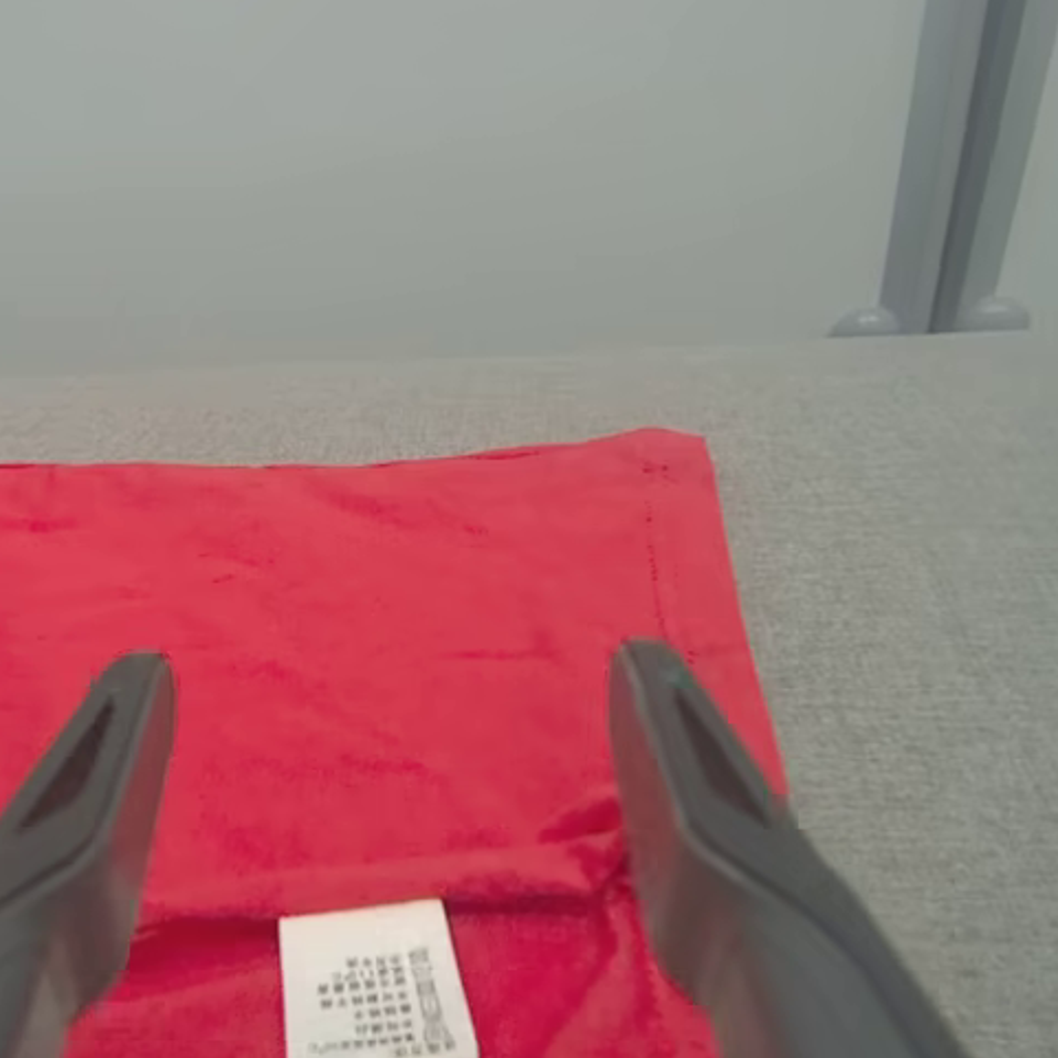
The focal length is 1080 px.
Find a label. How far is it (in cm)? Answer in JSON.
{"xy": [379, 993], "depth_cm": 16.4}
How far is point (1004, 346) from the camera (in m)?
0.321
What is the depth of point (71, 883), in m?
0.081
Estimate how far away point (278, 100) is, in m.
0.614
